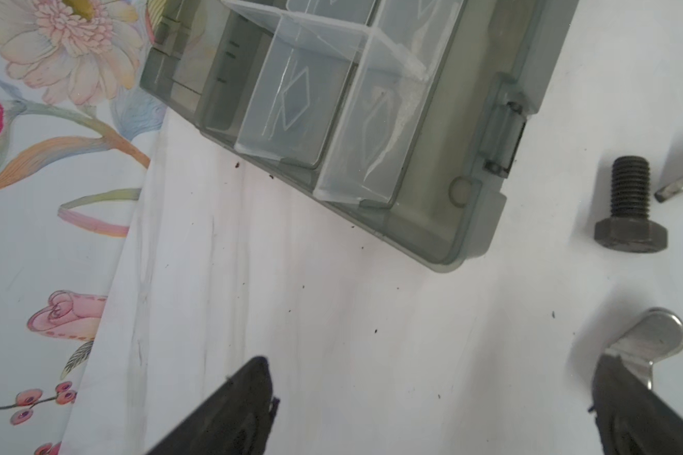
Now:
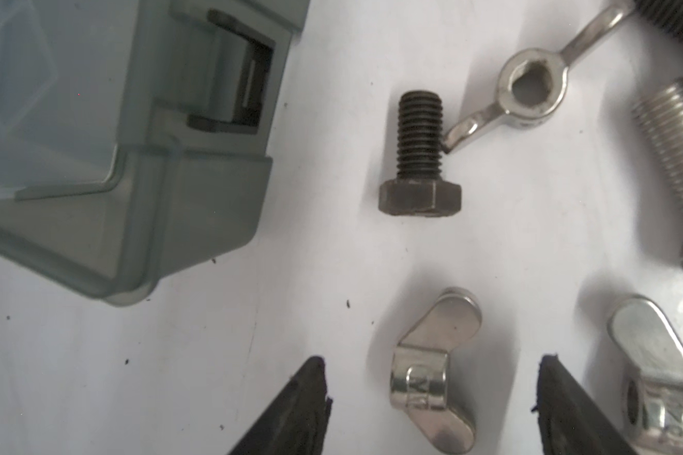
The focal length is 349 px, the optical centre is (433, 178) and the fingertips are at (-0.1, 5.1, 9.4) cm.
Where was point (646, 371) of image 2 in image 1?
out of view
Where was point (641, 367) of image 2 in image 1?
out of view
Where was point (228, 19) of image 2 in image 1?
[519, 107]
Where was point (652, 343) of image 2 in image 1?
out of view
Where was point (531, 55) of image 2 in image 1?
out of view
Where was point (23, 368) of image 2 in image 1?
[306, 323]
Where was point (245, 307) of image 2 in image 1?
[467, 305]
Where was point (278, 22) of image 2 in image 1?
[532, 108]
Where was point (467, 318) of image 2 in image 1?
[673, 334]
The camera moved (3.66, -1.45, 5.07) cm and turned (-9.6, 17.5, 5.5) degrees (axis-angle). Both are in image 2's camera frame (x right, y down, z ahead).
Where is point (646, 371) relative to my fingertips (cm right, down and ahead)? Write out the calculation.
Match in image 1: out of view, so can't triangulate
Depth ≈ 9.4 cm
Right of the camera ≈ 5.8 cm
Down from the camera ≈ 4.9 cm
From the fingertips = (right, down, depth) − fingertips = (5.8, 4.9, 9.4) − (-0.1, 5.1, 9.4) = (5.9, -0.2, 0.0) cm
Between the fingers? no
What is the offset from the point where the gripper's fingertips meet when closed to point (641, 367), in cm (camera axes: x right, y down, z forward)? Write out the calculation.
Match in image 1: out of view, so can't triangulate
Depth ≈ 9.5 cm
Right of the camera ≈ 5.7 cm
Down from the camera ≈ 4.8 cm
From the fingertips = (right, down, depth) − fingertips = (5.7, 4.8, 9.5) − (-0.1, 5.1, 9.4) = (5.8, -0.3, 0.1) cm
Between the fingers? no
